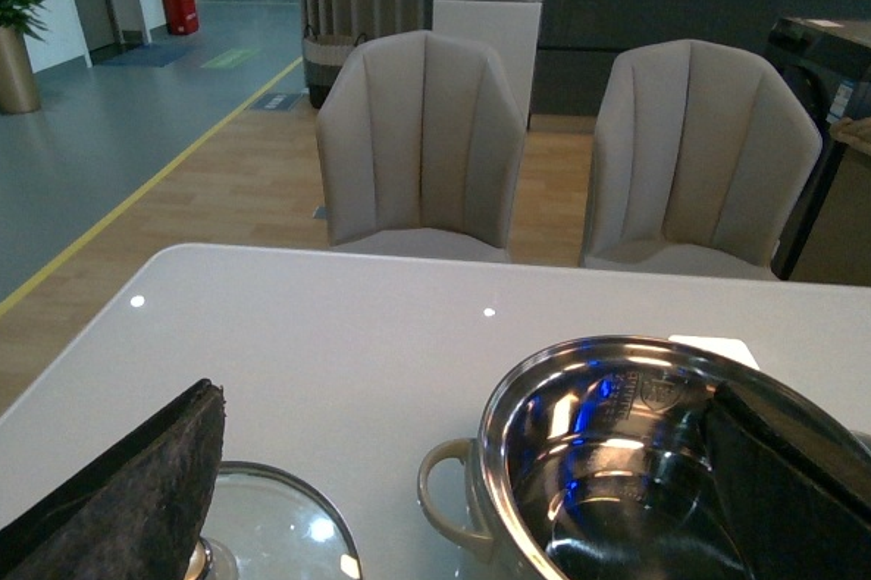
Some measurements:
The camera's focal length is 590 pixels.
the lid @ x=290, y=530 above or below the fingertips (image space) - Below.
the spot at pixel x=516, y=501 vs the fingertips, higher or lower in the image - Lower.
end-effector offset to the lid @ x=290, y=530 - 9.9 centimetres to the left, then 33.5 centimetres down, then 22.2 centimetres forward.
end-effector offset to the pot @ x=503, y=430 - 5.3 centimetres to the right, then 20.0 centimetres down, then 19.5 centimetres forward.
